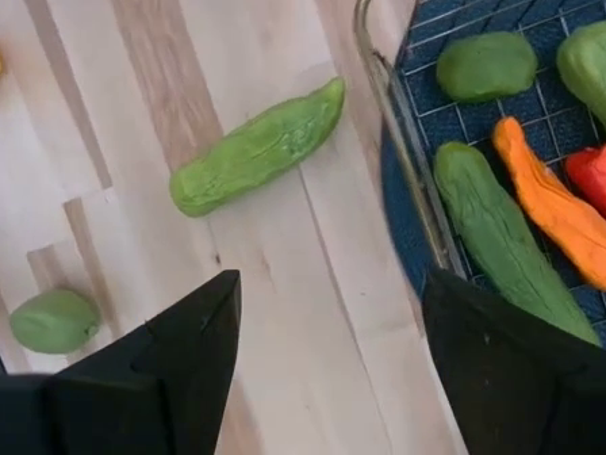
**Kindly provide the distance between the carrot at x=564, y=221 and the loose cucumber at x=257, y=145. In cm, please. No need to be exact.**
19 centimetres.

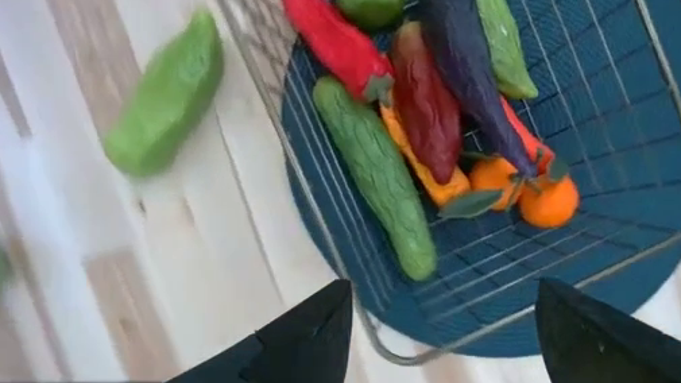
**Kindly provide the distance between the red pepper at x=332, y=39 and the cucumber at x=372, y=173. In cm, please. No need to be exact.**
10 centimetres.

